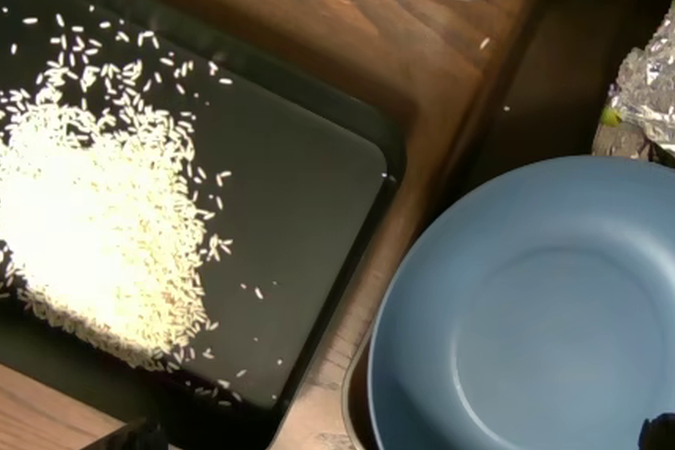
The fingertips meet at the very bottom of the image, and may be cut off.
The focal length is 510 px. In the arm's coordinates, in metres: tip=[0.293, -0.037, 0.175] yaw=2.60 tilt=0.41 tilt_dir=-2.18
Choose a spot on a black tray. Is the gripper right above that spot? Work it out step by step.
Black tray: at (309, 145)
Where the gripper would land: (392, 322)
Gap right in the image ≈ -0.045 m
Gap up in the image ≈ 0.088 m
Image right, in the arm's axes = (cos(yaw), sin(yaw)) = (cos(2.60), sin(2.60)) = (-0.857, 0.516)
Image up, in the arm's axes = (-sin(yaw), cos(yaw)) = (-0.516, -0.857)
Move = gap right · image right + gap up · image up = -0.045 · (-0.857, 0.516) + 0.088 · (-0.516, -0.857) = (-0.007, -0.099) m
Target = tip + move = (0.293, -0.037) + (-0.007, -0.099) = (0.286, -0.136) m
Length of the move = √((-0.007)² + (-0.099)²) = 0.099 m
Lined up (within 0.02 m)? 0.099 ≥ 0.02, so no
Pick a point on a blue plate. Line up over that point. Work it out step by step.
Blue plate: at (592, 310)
Where the gripper would land: (392, 322)
Gap right in the image ≈ 0.109 m
Gap up in the image ≈ 0.000 m
Image right, in the arm's axes = (cos(yaw), sin(yaw)) = (cos(2.60), sin(2.60)) = (-0.857, 0.516)
Image up, in the arm's axes = (-sin(yaw), cos(yaw)) = (-0.516, -0.857)
Move = gap right · image right + gap up · image up = 0.109 · (-0.857, 0.516) + 0.000 · (-0.516, -0.857) = (-0.093, 0.056) m
Target = tip + move = (0.293, -0.037) + (-0.093, 0.056) = (0.200, 0.019) m
Length of the move = √((-0.093)² + 0.056²) = 0.109 m
Lined up to begin with (within 0.02 m)? 0.109 ≥ 0.02, so no
